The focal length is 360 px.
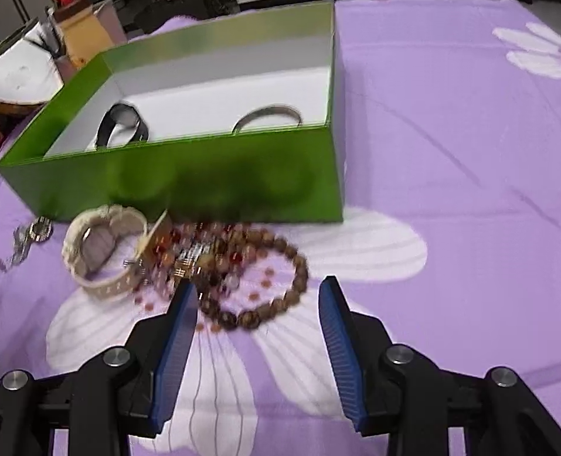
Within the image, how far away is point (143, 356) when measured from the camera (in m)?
0.081

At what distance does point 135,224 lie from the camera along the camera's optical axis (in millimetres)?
239

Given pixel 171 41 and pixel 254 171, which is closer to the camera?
pixel 254 171

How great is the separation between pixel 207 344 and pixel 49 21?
0.576 metres

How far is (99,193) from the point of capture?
0.237 m

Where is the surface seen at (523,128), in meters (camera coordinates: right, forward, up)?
(0.202, 0.239, 0.076)

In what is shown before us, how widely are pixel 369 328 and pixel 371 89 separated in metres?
0.269

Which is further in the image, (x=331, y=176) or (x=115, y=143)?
(x=115, y=143)

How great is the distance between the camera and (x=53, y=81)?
43.1 centimetres

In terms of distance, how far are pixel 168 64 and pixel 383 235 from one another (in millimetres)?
305

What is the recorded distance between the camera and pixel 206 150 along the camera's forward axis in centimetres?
18.6

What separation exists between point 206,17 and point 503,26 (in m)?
1.594

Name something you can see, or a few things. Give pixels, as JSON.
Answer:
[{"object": "beige woven bracelet", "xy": [105, 252]}]

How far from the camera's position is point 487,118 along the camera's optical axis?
0.255 m

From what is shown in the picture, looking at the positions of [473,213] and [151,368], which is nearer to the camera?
[151,368]

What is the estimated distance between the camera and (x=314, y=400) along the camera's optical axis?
0.525ft

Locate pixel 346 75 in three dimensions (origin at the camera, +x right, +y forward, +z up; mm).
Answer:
(67, 332, 150)

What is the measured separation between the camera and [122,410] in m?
0.064
